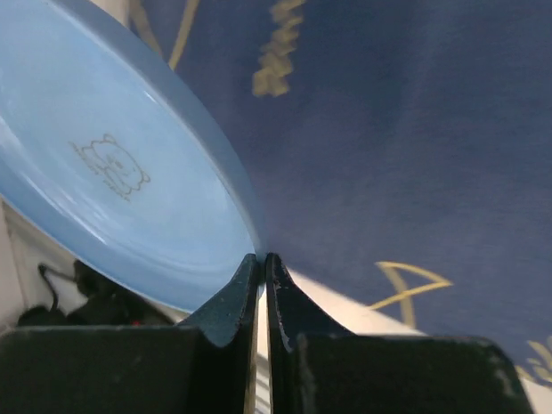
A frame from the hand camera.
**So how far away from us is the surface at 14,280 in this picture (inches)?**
26 in

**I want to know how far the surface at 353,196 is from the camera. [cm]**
26 cm

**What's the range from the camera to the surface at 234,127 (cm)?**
29 cm

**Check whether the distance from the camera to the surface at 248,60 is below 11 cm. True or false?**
False

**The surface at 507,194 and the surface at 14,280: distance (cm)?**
81 cm

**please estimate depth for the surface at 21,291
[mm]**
692 mm

